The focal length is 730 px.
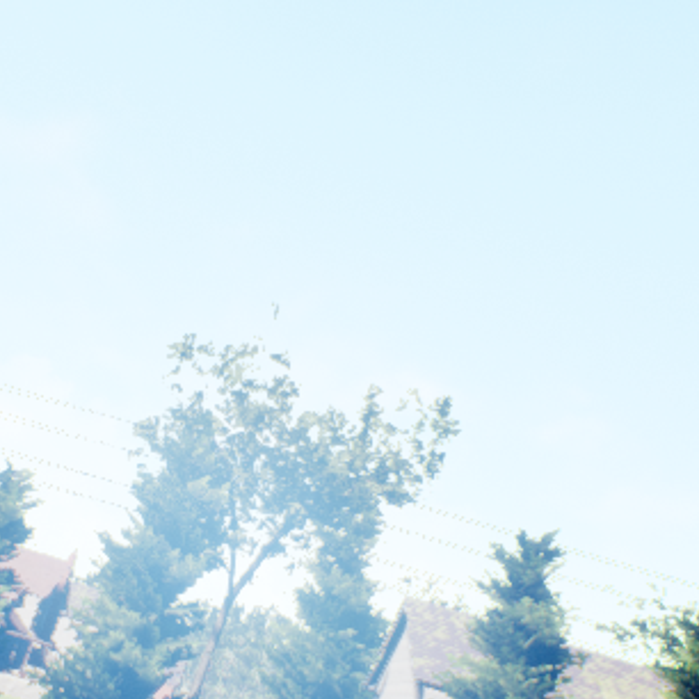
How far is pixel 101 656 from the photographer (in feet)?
60.4

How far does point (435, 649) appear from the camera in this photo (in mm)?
32515

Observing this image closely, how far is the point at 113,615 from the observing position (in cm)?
1906

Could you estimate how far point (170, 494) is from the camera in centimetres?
2069

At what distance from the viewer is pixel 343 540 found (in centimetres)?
2169

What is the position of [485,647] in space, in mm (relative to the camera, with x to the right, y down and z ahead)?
(4032, 9133, 21819)

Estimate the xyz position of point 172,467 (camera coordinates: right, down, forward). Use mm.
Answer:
(-5494, 3728, 21717)

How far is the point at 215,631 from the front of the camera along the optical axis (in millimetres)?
38219

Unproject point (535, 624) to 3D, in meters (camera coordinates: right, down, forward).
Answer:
(5.38, 8.28, 21.69)

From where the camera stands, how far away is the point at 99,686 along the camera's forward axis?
18.4m

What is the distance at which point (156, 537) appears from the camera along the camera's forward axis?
20504 millimetres

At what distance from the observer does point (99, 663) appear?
60.8ft
